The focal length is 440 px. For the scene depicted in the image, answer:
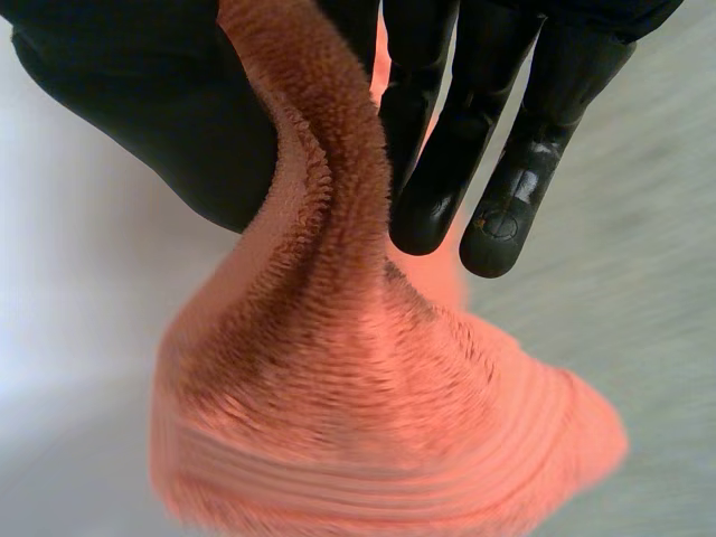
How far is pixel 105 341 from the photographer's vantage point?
36.7cm

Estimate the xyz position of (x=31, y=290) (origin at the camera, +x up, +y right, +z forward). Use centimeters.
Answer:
(-2.0, -25.3, 34.2)

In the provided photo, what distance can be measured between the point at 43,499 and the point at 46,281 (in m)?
0.164

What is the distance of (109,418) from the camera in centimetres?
33.7

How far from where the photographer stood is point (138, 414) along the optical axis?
0.359 meters

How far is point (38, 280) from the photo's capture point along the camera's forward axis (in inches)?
13.79

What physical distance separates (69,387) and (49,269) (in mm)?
103

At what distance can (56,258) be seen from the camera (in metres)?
0.371

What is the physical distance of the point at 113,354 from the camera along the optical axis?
14.45 inches

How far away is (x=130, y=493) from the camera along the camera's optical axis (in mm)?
324

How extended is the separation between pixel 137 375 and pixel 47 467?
0.094 m

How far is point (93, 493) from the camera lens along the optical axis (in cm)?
30.5

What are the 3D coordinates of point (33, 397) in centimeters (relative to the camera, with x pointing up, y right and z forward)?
(-9.2, -22.3, 30.3)

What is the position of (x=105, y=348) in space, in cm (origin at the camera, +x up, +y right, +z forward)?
(-7.0, -20.6, 36.4)

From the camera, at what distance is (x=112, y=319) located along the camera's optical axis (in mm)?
381
